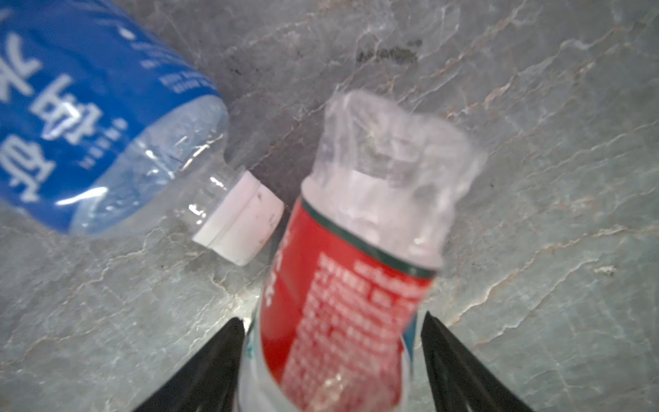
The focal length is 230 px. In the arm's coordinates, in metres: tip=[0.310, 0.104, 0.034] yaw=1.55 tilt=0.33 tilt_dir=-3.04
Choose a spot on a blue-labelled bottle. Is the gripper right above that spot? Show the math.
Blue-labelled bottle: at (115, 119)
Going straight down, the gripper lands at: (332, 296)
Offset right in the image ~ -0.050 m
Offset up in the image ~ 0.072 m
Image right, in the arm's axes = (cos(yaw), sin(yaw)) = (cos(1.55), sin(1.55)) = (0.021, 1.000)
Image up, in the arm's axes = (-sin(yaw), cos(yaw)) = (-1.000, 0.021)
Move = offset right * image right + offset up * image up = -0.050 * (0.021, 1.000) + 0.072 * (-1.000, 0.021) = (-0.073, -0.048) m
Goal = tip + move = (0.310, 0.104) + (-0.073, -0.048) = (0.237, 0.056) m
Length of the move = sqrt((-0.073)**2 + (-0.048)**2) = 0.087 m
Lined up (within 0.02 m)? 0.087 >= 0.02, so no
